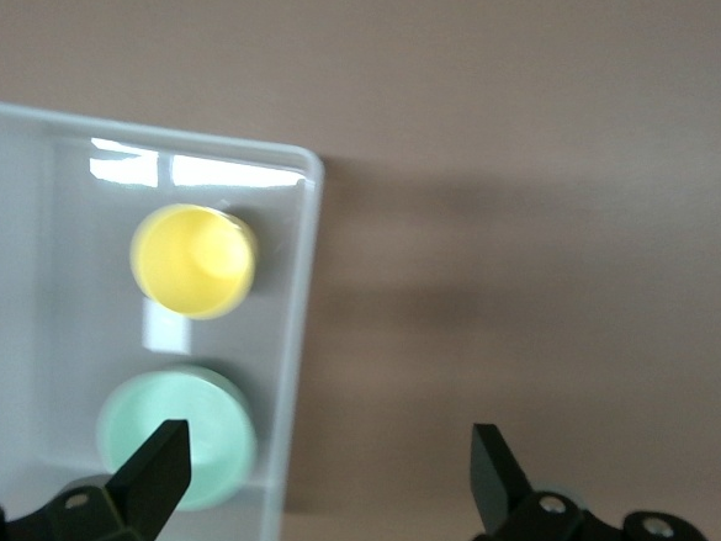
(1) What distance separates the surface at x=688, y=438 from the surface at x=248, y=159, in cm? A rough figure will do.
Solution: 48 cm
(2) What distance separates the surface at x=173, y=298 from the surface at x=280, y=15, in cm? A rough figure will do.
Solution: 24 cm
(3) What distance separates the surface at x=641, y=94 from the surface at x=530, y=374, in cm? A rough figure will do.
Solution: 26 cm
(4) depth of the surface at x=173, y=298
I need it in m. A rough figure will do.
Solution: 0.35 m
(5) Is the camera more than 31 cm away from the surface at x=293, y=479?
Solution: Yes
